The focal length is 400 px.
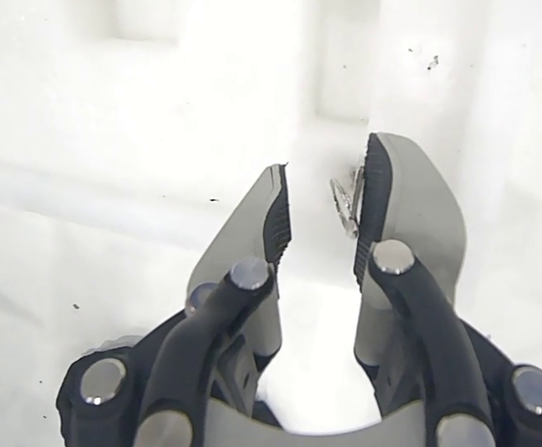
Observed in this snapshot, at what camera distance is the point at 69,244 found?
0.27 metres

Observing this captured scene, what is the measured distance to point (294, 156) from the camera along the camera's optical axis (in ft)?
0.47

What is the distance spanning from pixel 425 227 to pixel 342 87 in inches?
2.29

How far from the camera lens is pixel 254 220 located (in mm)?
109

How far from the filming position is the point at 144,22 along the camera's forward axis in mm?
145

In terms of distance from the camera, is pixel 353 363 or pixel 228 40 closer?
pixel 228 40

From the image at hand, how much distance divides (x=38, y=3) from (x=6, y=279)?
0.720 ft

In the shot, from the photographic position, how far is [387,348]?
8.4 cm

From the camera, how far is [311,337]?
22.9 cm

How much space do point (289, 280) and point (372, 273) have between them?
13.1 cm

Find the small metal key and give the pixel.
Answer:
(344,200)

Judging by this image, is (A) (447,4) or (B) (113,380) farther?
(A) (447,4)

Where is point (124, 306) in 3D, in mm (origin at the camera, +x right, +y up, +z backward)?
(-92, -51, -273)

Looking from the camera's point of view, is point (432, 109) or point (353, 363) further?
point (353, 363)

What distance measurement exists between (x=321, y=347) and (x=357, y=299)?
0.04 m

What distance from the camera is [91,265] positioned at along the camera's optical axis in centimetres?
26.7

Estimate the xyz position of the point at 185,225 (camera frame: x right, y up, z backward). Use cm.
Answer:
(-3.6, -0.1, -17.5)

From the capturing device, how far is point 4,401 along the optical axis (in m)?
0.40
